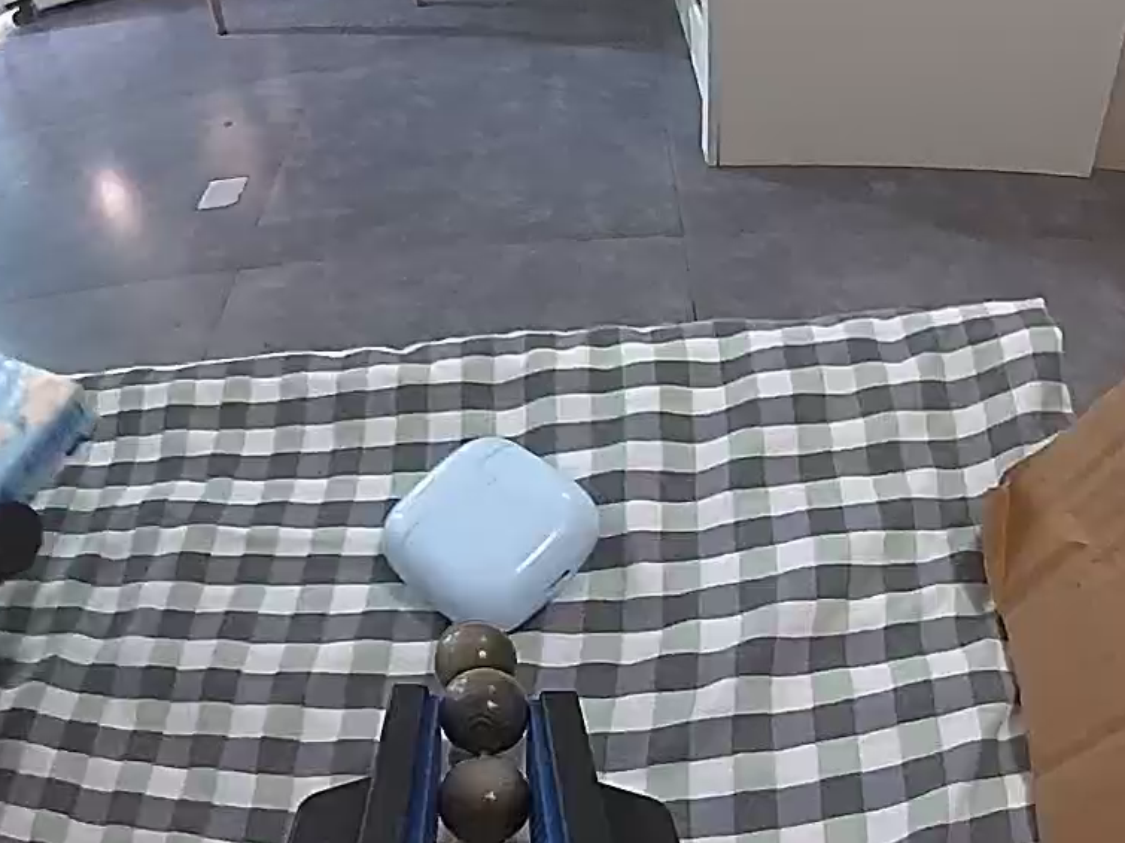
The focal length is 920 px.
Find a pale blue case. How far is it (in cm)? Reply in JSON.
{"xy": [493, 530], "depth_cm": 22.6}
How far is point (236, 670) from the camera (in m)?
0.234
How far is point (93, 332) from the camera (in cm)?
117.5
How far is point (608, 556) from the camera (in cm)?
23.6
